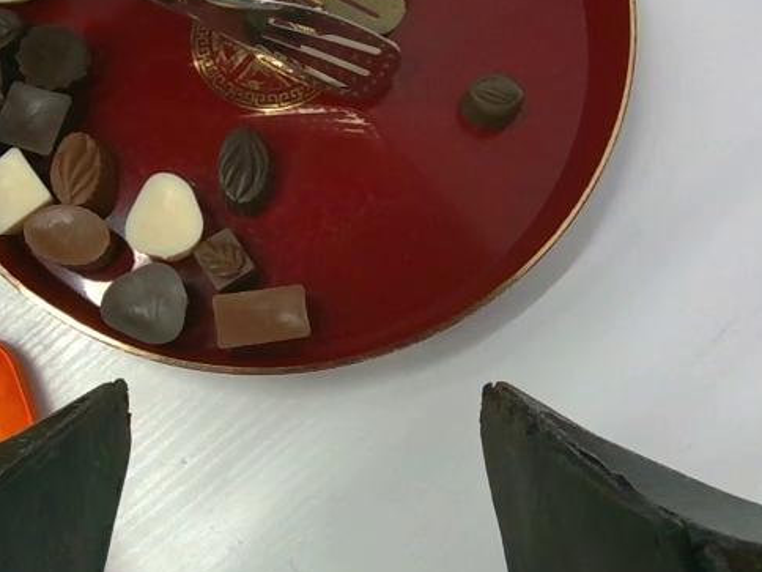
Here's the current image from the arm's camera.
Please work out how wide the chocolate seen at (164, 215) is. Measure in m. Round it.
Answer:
Maybe 0.03 m.
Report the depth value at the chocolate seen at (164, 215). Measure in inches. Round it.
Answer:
Looks like 11 in.
